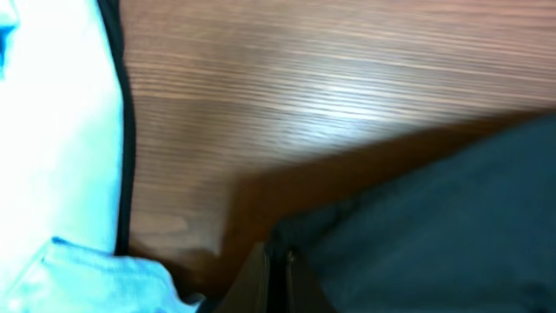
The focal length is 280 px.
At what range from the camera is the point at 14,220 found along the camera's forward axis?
187 millimetres

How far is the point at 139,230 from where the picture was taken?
8.38 inches

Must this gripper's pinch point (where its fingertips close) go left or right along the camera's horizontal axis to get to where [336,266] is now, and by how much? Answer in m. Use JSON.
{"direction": "right", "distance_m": 0.046}

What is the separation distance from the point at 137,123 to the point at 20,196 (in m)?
0.088

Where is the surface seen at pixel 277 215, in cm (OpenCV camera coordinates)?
(-0.1, 4.4, 21.6)

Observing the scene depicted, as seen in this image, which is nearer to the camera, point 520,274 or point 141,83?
point 141,83

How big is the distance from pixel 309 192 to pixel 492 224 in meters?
0.149

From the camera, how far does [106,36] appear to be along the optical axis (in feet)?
0.596

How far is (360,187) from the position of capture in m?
0.216

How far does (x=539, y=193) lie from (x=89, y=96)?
0.339 metres

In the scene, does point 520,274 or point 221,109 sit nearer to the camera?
point 221,109

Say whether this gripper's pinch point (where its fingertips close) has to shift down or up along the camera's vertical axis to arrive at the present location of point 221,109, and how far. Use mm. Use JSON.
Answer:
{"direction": "up", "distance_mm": 68}

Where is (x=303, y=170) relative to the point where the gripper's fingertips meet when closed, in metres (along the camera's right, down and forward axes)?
(0.019, -0.024, 0.118)

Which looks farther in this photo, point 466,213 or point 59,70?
point 466,213

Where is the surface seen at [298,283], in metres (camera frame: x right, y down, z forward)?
(0.005, 0.030, 0.067)

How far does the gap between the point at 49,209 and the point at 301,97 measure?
19.0 cm

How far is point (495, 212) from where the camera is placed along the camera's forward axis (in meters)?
0.221

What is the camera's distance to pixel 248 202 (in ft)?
0.702

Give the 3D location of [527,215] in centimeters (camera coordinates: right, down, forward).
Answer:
(19.7, 4.6, 22.2)

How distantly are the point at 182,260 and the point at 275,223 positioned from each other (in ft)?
0.253

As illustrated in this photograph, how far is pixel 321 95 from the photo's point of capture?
8.18 inches

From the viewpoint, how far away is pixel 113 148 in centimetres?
19.3

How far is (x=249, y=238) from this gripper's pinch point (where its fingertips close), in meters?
0.127

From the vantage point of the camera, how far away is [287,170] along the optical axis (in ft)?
0.698

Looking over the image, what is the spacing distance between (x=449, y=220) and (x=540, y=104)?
4.45 inches
